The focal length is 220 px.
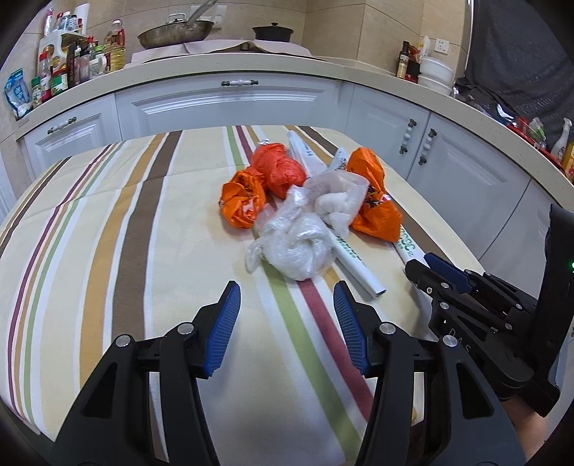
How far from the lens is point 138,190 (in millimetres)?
227

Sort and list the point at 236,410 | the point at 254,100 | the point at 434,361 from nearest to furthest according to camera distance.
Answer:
the point at 434,361
the point at 236,410
the point at 254,100

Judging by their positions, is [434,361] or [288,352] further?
[288,352]

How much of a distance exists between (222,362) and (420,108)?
711 millimetres

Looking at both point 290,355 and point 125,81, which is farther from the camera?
point 125,81

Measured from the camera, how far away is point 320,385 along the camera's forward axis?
10.6 centimetres

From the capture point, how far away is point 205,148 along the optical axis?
0.33 metres

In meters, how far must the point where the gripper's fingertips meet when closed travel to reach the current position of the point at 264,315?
0.03

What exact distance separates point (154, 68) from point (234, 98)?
0.28m

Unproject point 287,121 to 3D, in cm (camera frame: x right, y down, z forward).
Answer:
(-0.1, -40.3, 74.2)

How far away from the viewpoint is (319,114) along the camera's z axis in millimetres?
777

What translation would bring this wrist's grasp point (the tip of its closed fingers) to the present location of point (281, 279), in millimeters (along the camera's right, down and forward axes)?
(-5, 1, 32)

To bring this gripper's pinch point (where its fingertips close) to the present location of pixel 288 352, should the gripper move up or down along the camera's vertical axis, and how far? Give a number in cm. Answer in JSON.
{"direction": "down", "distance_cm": 3.9}

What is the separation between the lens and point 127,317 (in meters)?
0.12

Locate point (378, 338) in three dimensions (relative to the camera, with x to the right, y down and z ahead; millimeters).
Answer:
(35, 41, 73)

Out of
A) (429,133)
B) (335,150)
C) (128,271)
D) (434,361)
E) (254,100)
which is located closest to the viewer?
(434,361)

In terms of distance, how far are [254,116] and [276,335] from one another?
28.07 inches

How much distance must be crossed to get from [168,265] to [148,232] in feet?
0.16

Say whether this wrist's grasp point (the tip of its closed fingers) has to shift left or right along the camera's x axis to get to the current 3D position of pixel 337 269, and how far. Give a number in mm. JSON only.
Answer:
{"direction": "right", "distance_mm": 40}

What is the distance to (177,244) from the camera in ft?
0.57

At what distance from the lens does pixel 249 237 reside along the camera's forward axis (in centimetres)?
19.1

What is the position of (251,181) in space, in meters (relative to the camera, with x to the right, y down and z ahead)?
(-0.033, -0.045, 0.193)

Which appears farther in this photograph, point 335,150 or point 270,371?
point 335,150

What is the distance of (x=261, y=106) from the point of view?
0.66 metres

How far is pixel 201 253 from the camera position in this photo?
0.561 ft

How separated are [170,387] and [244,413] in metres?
0.07

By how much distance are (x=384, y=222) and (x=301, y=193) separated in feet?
0.27
